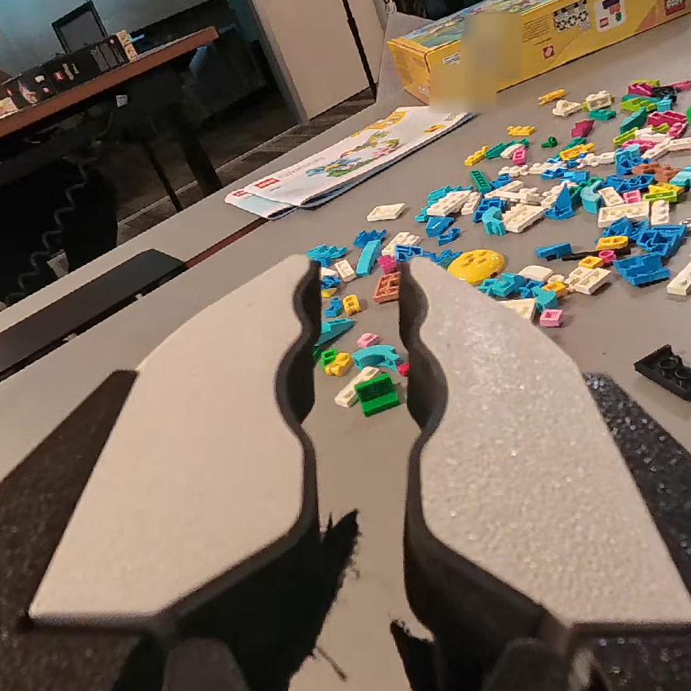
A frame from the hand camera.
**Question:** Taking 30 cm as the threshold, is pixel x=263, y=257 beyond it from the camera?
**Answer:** Yes

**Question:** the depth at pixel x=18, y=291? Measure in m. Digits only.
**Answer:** 1.641

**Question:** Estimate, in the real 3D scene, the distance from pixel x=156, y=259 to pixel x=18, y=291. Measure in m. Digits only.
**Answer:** 1.261

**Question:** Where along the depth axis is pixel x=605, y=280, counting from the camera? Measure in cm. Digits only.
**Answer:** 28.4

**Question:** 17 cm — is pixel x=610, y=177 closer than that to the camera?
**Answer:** No

